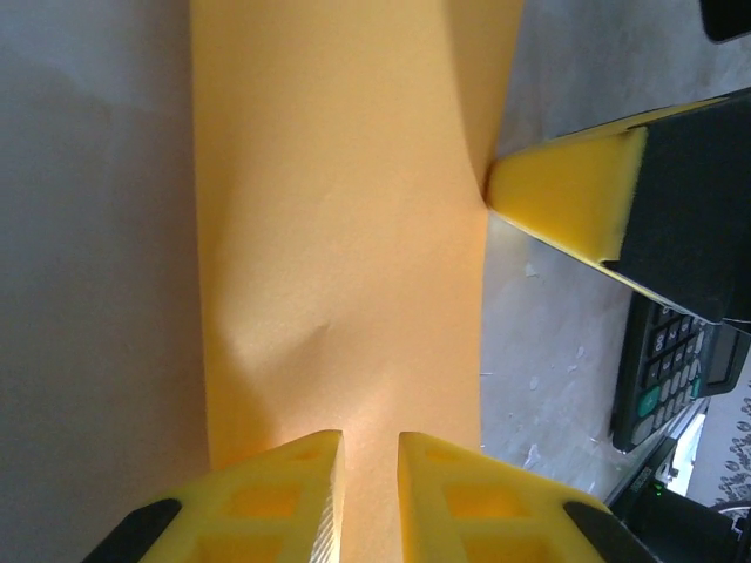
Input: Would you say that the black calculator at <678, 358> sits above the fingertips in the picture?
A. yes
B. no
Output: A.
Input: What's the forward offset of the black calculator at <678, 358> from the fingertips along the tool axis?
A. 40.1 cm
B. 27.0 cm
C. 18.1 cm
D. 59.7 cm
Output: C.
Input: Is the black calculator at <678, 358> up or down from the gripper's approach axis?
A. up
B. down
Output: B.
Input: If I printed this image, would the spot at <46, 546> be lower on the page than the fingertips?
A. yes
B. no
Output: A.
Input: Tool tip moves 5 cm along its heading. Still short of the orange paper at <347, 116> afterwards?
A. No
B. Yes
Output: A.
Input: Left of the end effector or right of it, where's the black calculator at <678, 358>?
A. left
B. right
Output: B.
